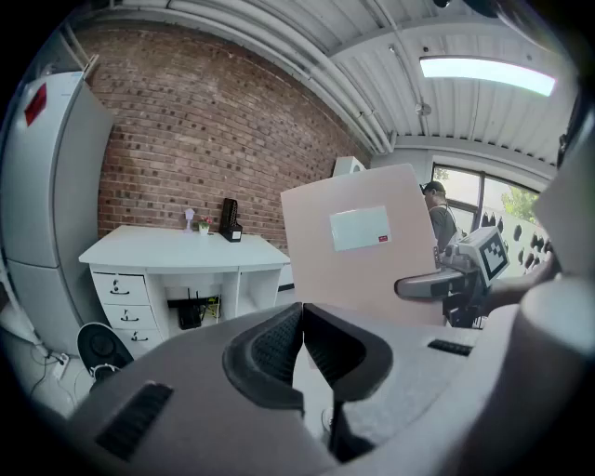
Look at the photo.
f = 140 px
**Question:** How far does the camera sit from the spot at pixel (337, 132) (cm)?
**Answer:** 165.4 centimetres

**Question:** closer one? the spot at pixel (306, 226) / the spot at pixel (361, 154)
**Answer:** The spot at pixel (306, 226)

**Question:** What's the camera depth reading for the spot at pixel (409, 186) (cm)?
**Answer:** 17.9 centimetres

**Question:** Tell me the distance from the viewpoint to the spot at pixel (419, 250). (in cm)
**Answer:** 17.1 centimetres

**Question:** What's the depth of the spot at pixel (274, 299) in this frame (cm)?
**Answer:** 104.7 centimetres

